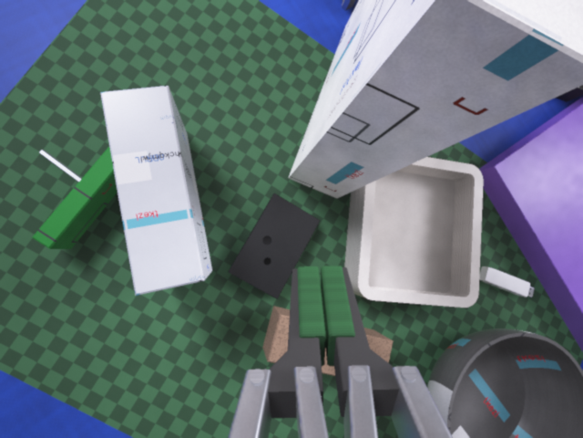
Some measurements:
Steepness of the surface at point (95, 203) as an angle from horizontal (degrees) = 90
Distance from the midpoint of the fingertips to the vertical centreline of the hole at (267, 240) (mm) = 26
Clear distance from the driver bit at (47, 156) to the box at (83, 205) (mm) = 5
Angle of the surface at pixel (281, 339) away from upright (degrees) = 90
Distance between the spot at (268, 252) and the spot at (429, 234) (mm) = 122
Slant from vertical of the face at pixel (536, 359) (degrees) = 23
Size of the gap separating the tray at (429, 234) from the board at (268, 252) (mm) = 24
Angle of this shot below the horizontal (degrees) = 78
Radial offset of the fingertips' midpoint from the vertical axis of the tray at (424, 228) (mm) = 94
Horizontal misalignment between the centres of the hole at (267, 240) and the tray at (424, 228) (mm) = 105
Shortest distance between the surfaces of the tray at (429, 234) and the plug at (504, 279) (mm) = 22
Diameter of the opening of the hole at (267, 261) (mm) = 5
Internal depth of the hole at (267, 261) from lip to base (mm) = 5
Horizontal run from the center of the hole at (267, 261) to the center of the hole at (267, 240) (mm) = 14
